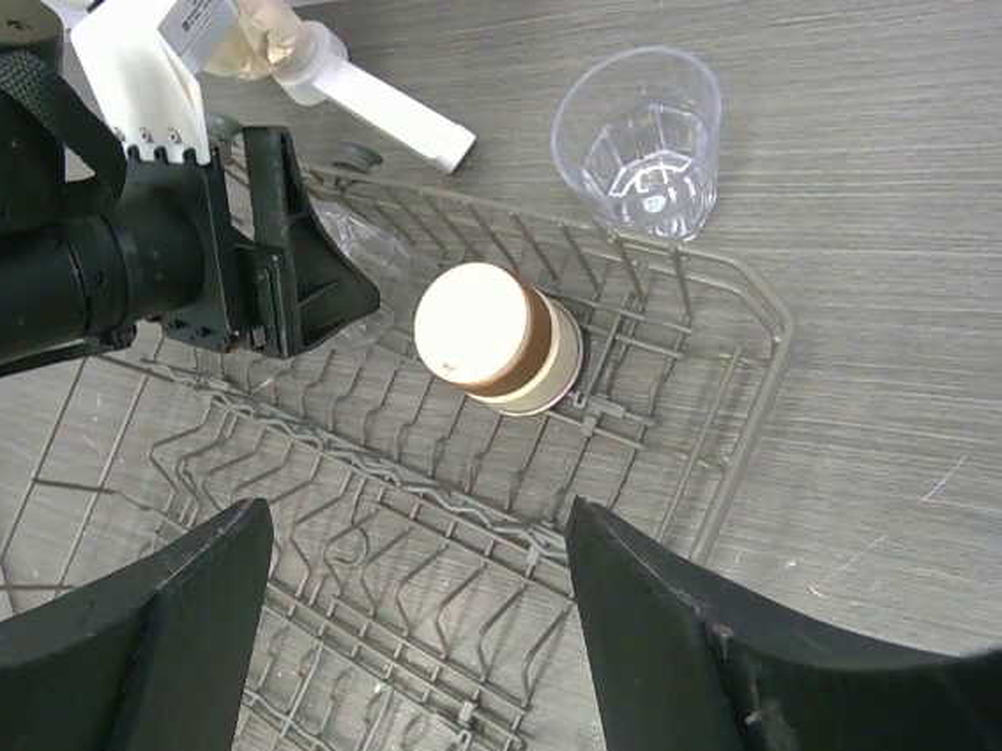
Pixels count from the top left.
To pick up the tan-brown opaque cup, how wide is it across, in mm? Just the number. 62
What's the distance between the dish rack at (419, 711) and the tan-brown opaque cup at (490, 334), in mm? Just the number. 242
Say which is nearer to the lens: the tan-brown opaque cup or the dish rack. tan-brown opaque cup
